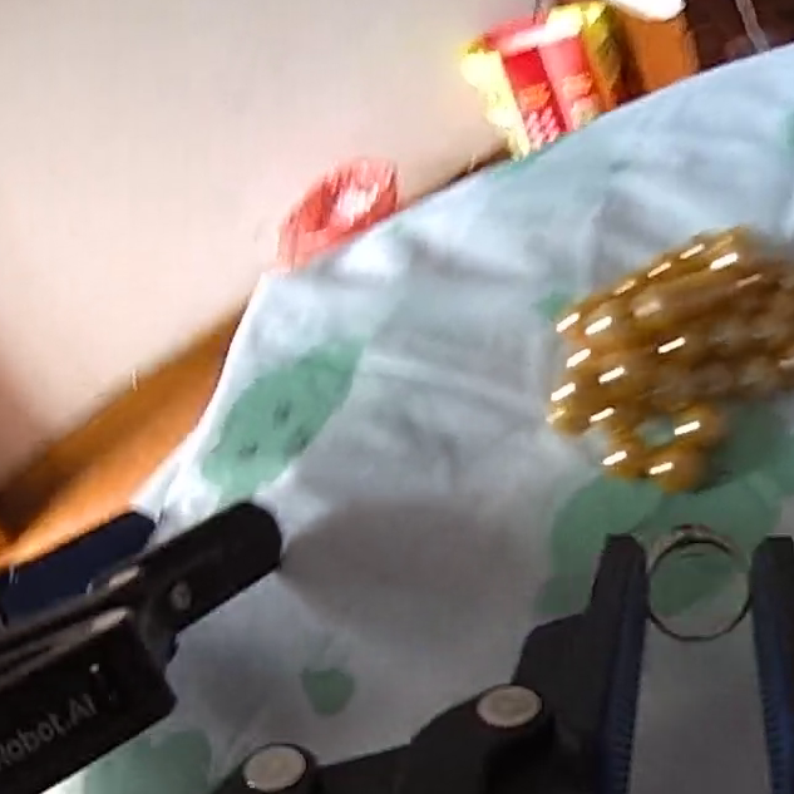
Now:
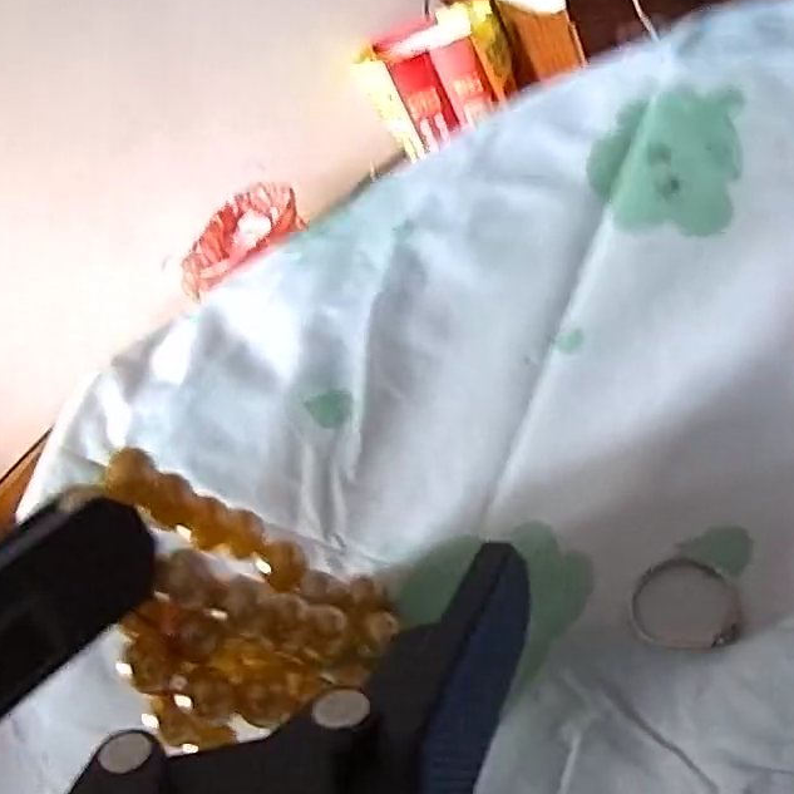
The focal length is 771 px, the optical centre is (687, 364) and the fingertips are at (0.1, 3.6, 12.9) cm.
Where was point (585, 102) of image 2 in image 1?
[775, 77]
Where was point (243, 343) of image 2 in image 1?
[454, 253]
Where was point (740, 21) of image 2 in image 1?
out of view
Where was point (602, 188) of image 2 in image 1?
out of view
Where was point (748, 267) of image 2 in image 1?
out of view
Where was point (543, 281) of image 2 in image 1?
[755, 216]
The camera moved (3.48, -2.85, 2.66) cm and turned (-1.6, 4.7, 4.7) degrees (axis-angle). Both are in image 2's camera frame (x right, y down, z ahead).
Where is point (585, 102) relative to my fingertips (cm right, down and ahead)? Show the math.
Match in image 1: (775, 77)
Lens distortion: too large to triangulate
Estimated depth ≈ 24.4 cm
Right of the camera ≈ -3.4 cm
Down from the camera ≈ -8.7 cm
Offset = (right, down, depth) - fingertips = (-3.4, -8.7, 24.4) - (0.1, 3.6, 12.9) = (-3.5, -12.3, 11.5) cm
Between the fingers? no
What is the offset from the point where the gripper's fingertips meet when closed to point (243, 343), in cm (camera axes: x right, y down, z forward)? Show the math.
Match in image 1: (454, 253)
Lens distortion: too large to triangulate
Estimated depth ≈ 20.4 cm
Right of the camera ≈ -13.3 cm
Down from the camera ≈ -0.7 cm
Offset = (right, down, depth) - fingertips = (-13.3, -0.7, 20.4) - (0.1, 3.6, 12.9) = (-13.4, -4.3, 7.5) cm
Between the fingers? no
